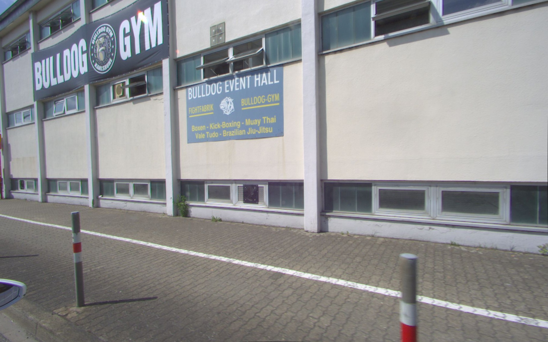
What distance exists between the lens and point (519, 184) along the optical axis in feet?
13.5

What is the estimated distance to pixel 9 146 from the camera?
14.5 m

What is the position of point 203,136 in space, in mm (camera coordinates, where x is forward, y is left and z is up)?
(7305, 1834, 1000)

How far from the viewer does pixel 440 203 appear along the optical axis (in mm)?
4662

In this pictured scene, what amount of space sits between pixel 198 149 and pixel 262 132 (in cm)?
206

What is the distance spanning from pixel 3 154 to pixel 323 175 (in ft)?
58.6

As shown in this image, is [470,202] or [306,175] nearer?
[470,202]

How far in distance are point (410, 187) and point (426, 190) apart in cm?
24

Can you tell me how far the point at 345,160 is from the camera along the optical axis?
540 centimetres

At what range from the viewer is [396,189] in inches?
196

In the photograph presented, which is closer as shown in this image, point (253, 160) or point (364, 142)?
point (364, 142)

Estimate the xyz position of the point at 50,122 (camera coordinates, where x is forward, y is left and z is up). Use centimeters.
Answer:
(1195, 955, 223)

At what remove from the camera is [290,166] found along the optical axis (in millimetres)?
6032

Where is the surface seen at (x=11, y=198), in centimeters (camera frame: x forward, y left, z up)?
(1409, 1320, -108)

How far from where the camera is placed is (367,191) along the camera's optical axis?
523 centimetres

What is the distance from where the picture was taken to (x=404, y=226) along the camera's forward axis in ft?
16.0

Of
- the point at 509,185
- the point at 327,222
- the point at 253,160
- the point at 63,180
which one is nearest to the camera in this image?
the point at 509,185

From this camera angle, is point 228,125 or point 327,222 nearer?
point 327,222

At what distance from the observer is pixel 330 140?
18.3 feet

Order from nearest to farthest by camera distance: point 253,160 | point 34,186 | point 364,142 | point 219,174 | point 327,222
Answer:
point 364,142 < point 327,222 < point 253,160 < point 219,174 < point 34,186

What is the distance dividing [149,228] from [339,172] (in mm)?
4449

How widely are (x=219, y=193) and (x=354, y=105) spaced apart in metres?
3.85

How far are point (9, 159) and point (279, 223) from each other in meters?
16.3
